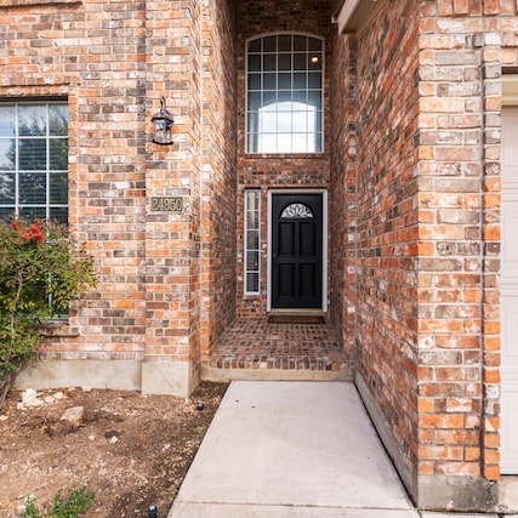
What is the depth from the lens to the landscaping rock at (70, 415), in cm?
277.1
